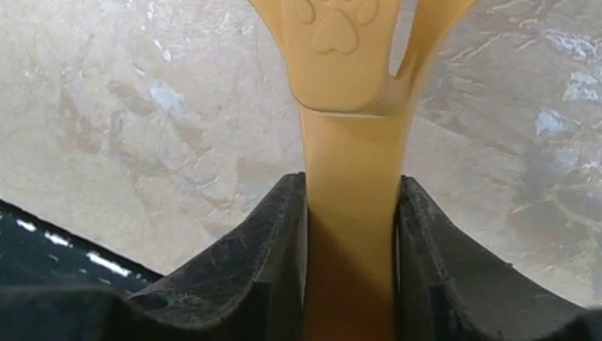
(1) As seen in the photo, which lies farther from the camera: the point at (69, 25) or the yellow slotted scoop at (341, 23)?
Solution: The point at (69, 25) is further.
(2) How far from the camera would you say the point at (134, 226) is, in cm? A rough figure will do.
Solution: Around 25 centimeters.
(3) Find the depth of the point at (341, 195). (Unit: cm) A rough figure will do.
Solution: The camera is 12 centimeters from the point at (341, 195).
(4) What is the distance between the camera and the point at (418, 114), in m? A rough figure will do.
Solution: About 0.20 meters from the camera.
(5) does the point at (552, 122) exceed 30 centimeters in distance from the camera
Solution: Nope
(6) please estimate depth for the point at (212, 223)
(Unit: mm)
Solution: Depth: 241 millimeters.
